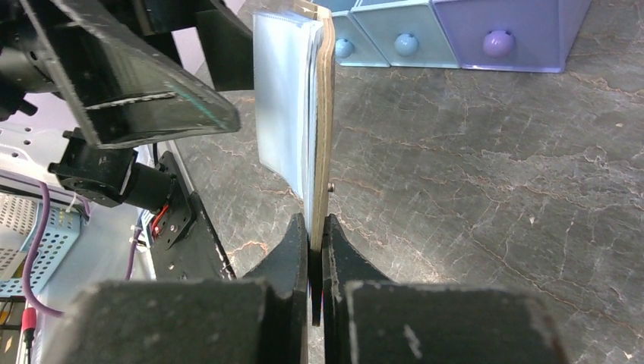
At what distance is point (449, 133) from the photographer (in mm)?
264

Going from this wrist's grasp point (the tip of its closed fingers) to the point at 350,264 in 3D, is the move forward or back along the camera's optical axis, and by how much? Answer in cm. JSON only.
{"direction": "back", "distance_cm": 6.1}

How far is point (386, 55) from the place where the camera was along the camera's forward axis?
0.314m

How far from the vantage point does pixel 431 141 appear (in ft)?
0.890

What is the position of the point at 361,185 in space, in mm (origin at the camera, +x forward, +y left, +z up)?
(299, -38, -2)

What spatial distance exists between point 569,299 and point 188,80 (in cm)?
23.7

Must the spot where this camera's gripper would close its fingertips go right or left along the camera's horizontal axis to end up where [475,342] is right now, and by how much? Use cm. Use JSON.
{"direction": "right", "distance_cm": 1.6}

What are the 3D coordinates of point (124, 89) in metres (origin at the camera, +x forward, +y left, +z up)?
(0.177, 0.106, 0.051)

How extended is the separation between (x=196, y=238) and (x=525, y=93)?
15.50 inches

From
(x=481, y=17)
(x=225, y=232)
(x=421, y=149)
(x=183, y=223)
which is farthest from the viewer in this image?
(x=183, y=223)

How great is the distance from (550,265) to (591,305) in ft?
0.085

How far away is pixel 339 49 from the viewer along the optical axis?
0.326 m

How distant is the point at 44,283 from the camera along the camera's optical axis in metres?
0.731

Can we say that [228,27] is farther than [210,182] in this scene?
No

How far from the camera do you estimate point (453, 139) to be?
25.9 cm

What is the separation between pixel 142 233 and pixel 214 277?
22.2 centimetres

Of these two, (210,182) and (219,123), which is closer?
(219,123)

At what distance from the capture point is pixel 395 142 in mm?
294

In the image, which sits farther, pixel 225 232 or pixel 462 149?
pixel 225 232

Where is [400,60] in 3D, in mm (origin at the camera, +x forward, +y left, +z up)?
(310, -76, 117)

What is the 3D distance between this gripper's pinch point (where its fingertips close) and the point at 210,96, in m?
0.083

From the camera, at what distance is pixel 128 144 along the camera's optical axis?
184mm

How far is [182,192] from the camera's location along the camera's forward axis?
1.588ft

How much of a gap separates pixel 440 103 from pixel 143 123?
0.742 ft

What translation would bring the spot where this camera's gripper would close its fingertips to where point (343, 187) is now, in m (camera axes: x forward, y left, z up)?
(0.163, -0.024, 0.012)

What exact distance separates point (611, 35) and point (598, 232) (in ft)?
0.444

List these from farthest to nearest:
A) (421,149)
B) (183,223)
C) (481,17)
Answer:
(183,223) > (421,149) > (481,17)
